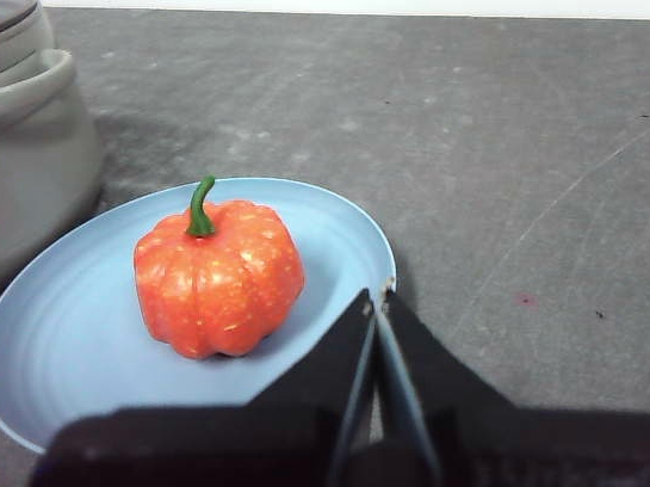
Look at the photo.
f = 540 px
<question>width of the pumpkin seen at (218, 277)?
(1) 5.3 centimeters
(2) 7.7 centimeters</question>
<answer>2</answer>
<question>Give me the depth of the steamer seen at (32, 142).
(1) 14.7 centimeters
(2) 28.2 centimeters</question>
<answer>2</answer>
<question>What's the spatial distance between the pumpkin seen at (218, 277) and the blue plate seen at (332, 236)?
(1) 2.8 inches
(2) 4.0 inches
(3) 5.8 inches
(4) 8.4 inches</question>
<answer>2</answer>
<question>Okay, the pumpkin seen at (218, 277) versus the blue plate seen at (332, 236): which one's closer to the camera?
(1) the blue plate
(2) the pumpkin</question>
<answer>2</answer>
